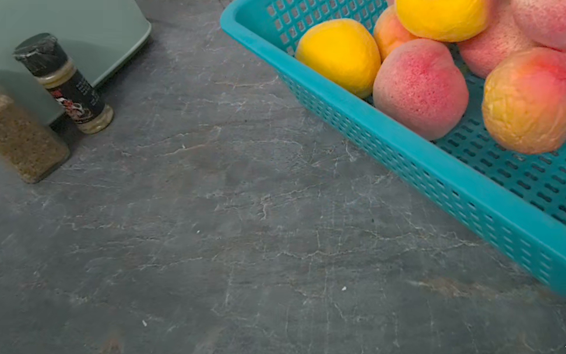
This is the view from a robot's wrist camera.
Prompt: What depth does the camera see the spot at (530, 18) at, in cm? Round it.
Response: 22 centimeters

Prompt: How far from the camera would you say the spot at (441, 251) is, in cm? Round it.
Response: 26 centimeters

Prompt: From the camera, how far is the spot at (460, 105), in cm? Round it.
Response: 27 centimeters

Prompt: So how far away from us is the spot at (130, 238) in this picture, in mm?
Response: 372 millimeters

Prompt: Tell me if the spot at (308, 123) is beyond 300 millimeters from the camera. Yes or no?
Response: yes

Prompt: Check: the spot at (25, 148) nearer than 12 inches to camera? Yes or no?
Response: no

